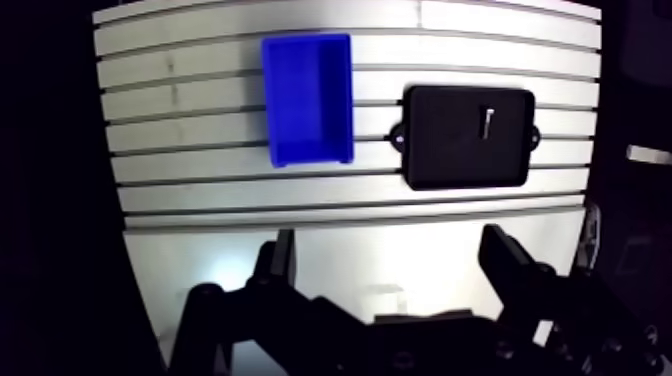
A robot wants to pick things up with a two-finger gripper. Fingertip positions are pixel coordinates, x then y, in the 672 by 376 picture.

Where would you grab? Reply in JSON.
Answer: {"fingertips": [[251, 105], [292, 96]]}

